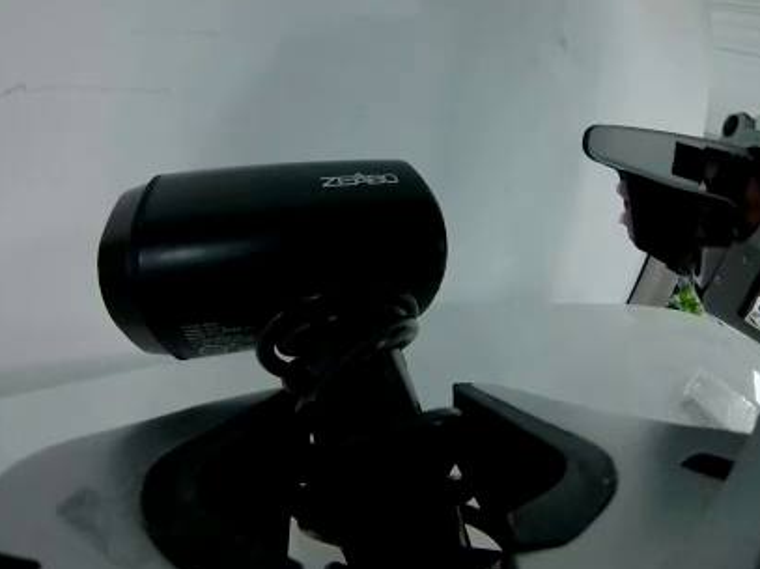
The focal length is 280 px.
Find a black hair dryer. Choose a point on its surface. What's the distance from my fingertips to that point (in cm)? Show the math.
Where the fingertips would meet: at (392, 379), depth ≈ 11.0 cm
Black hair dryer: at (271, 256), depth ≈ 9.2 cm
Ahead = object depth − fingertip depth = 9.2 − 11.0 = -1.8 cm
Right of the fingertips ≈ -4.2 cm
Down from the fingertips ≈ -5.1 cm
Total distance = √(ahead² + right² + down²) = √((-1.8)² + (-4.2)² + (-5.1)²) = 6.8 cm
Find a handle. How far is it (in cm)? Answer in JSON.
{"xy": [359, 409], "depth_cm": 9.0}
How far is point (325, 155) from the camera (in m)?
0.198
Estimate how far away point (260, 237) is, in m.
0.091
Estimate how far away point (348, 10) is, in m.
0.160
